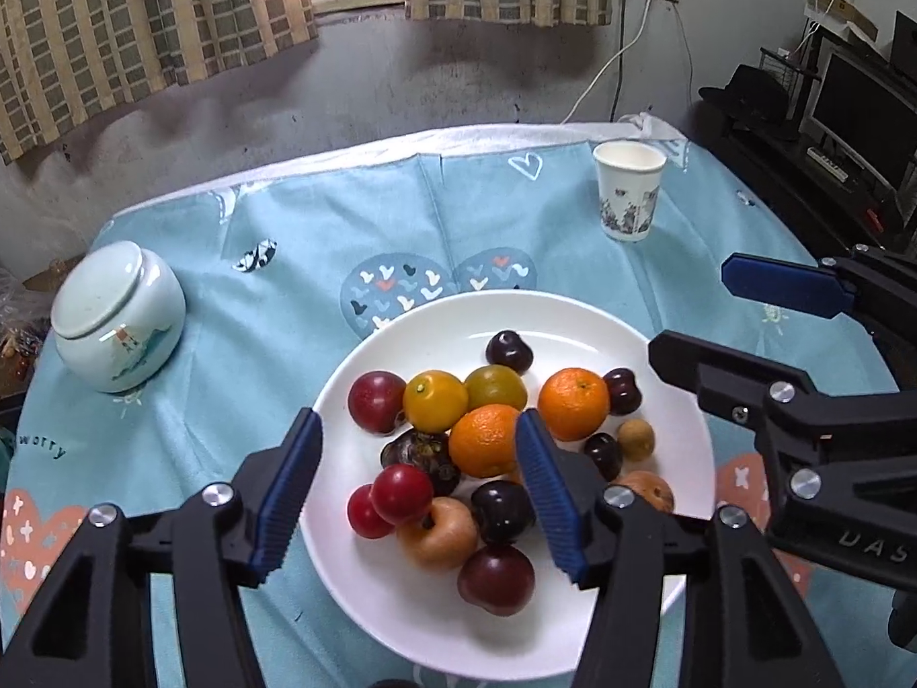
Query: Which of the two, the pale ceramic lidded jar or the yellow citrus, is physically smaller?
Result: the yellow citrus
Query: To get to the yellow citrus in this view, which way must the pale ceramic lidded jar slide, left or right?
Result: right
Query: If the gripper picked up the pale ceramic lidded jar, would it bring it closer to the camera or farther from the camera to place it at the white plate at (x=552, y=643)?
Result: closer
